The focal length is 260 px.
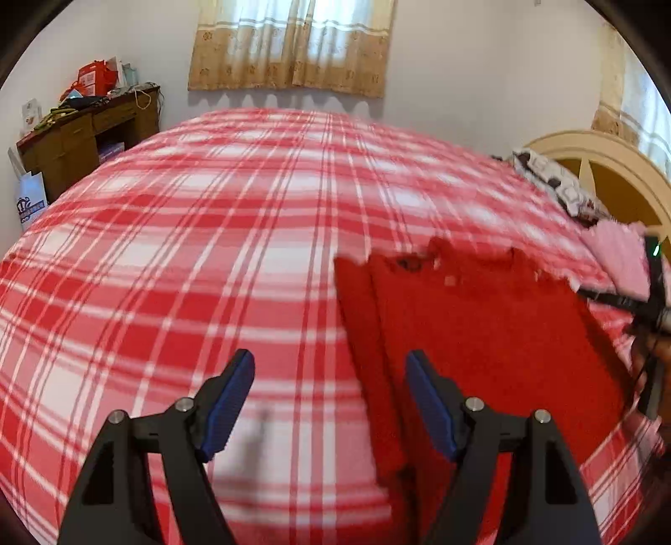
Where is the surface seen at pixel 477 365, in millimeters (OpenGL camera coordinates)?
(116, -63, -169)

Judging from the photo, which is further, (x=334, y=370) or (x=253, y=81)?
(x=253, y=81)

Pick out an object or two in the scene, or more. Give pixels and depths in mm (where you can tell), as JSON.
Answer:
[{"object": "headboard", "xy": [608, 168]}, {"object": "patterned pillow", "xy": [558, 185]}, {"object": "pink folded garment", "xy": [621, 256]}, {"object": "cluttered wooden desk", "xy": [84, 138]}, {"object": "red knit sweater", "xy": [482, 336], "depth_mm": 192}]

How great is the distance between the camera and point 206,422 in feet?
0.216

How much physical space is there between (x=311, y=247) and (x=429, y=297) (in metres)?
0.123

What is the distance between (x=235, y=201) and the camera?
0.991ft

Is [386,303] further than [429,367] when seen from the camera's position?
Yes

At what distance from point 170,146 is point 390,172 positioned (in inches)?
19.91

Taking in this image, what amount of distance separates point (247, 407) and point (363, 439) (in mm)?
73

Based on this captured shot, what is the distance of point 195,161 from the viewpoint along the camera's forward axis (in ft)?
1.277

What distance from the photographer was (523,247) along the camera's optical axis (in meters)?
0.350

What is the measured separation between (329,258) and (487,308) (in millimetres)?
166

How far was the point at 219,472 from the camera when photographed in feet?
0.347

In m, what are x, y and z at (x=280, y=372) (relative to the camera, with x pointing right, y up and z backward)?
(-0.032, -0.057, -0.160)

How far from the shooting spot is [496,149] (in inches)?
59.70

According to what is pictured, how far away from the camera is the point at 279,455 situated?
4.76 inches

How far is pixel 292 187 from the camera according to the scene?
1.126ft
